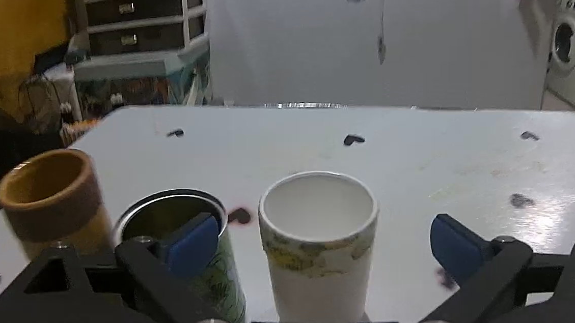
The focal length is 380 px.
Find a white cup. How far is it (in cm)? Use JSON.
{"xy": [320, 288], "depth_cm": 19.1}
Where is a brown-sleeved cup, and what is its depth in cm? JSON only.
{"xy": [65, 205], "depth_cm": 17.5}
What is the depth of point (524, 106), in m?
1.175
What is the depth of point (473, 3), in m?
1.050
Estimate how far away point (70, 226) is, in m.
0.179
